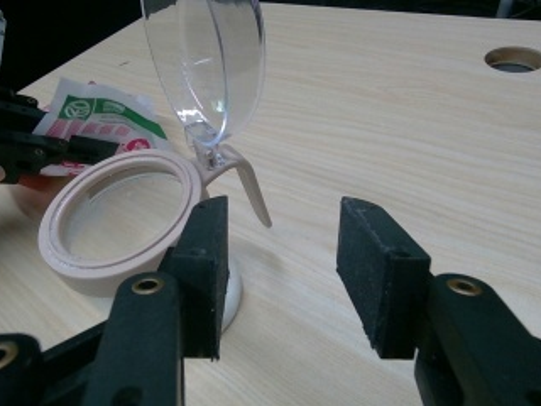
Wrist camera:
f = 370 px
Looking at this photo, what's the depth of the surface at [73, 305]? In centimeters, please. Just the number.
24.4
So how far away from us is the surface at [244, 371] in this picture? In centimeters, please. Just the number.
20.0
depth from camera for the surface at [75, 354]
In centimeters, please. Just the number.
6.2
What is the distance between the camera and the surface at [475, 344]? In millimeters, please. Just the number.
56
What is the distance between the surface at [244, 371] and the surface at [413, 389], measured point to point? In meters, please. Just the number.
0.086
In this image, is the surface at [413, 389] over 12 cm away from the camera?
yes
